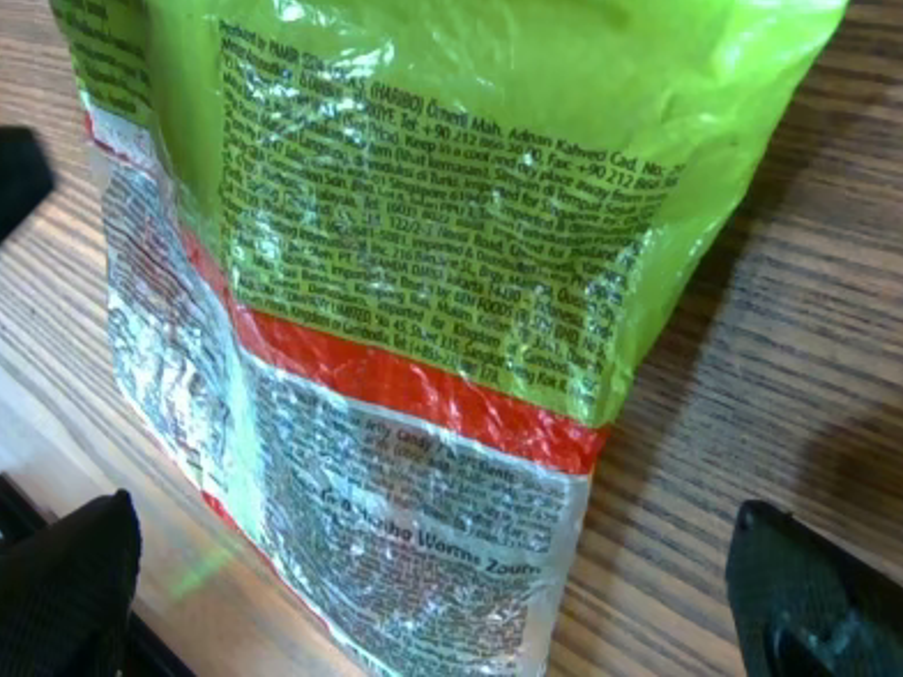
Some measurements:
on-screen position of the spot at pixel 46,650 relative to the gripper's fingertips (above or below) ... below
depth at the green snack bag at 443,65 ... 0.09 m
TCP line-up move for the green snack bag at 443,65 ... 0.00 m to the right; 0.06 m up
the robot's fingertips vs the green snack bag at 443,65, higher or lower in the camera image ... lower
